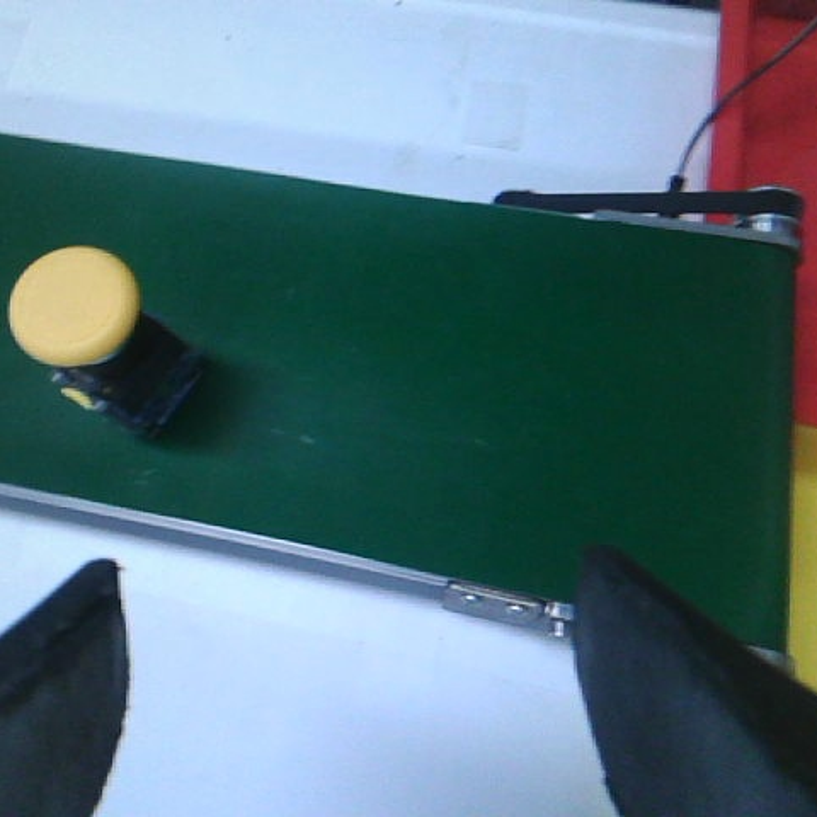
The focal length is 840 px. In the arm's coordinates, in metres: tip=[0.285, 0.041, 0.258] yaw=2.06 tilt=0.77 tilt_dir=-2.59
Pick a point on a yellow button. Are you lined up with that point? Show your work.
Yellow button: at (74, 307)
Going straight down, the gripper lands at: (403, 709)
Offset right in the image: about -0.086 m
Offset up in the image: about 0.102 m
Image right, in the arm's axes = (cos(yaw), sin(yaw)) = (cos(2.06), sin(2.06)) = (-0.470, 0.883)
Image up, in the arm's axes = (-sin(yaw), cos(yaw)) = (-0.883, -0.470)
Move = offset right * image right + offset up * image up = -0.086 * (-0.470, 0.883) + 0.102 * (-0.883, -0.470) = (-0.050, -0.124) m
Goal = tip + move = (0.285, 0.041) + (-0.050, -0.124) = (0.235, -0.083) m
Distance to move = sqrt((-0.050)^2 + (-0.124)^2) = 0.134 m
Lined up (within 0.02 m)? 0.134 >= 0.02, so no
